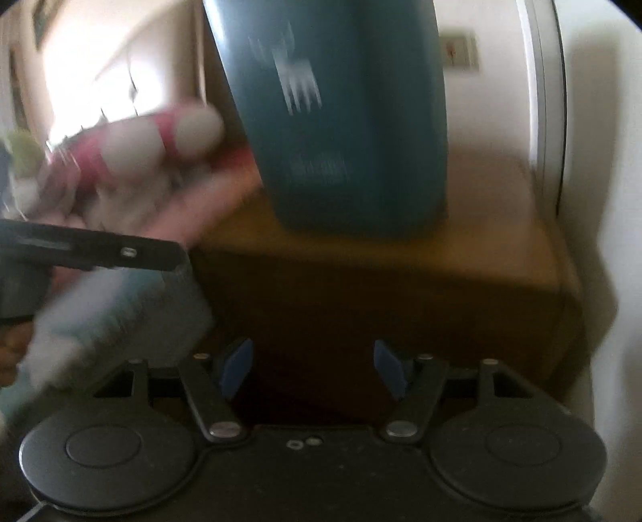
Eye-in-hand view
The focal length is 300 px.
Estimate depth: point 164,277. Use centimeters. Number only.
38
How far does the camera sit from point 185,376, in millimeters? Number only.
78
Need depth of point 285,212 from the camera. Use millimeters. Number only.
334
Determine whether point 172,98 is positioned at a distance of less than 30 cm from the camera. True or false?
false
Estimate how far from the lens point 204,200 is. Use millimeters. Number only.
470
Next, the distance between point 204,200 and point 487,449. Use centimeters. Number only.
51
